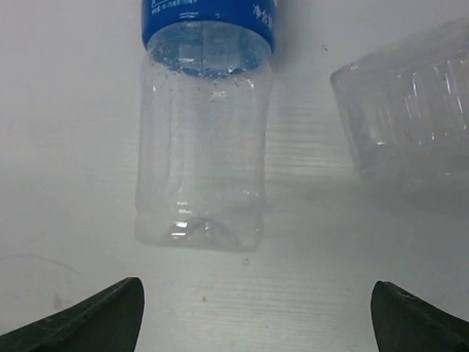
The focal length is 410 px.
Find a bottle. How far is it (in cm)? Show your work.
Location: (196, 205)
Edge pixels: (142, 118), (265, 122)
Size in the image = sqrt((265 - 142)**2 + (122 - 118)**2) = 123 px
Actual size ~ 7.7 cm
Depth = focal length * actual size / size in the image = 410 * 7.7 / 123 = 25.7 cm
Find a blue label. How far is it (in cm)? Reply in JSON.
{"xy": [250, 10], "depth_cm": 18.3}
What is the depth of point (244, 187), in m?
0.244
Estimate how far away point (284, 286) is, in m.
0.253
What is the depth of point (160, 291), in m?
0.270
